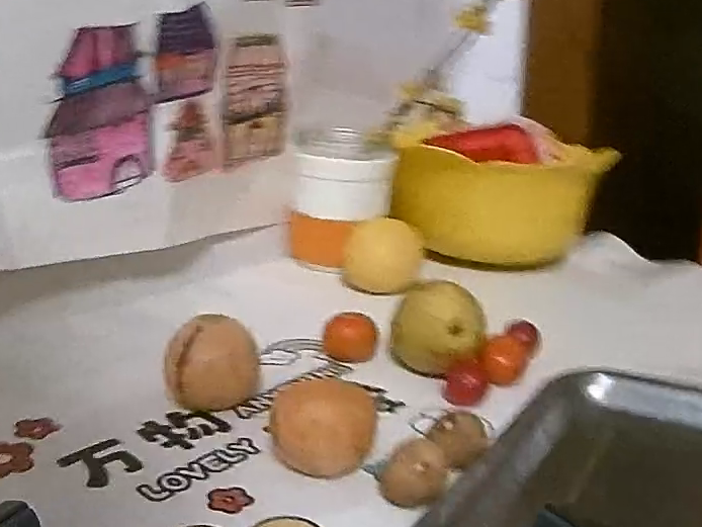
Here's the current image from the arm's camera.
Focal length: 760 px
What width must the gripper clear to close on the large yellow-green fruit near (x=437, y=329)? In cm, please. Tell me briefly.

The physical width of the large yellow-green fruit near (x=437, y=329) comes out to 5.0 centimeters.

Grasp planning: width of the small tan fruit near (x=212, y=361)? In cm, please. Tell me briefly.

For the small tan fruit near (x=212, y=361), the width is 4.7 centimeters.

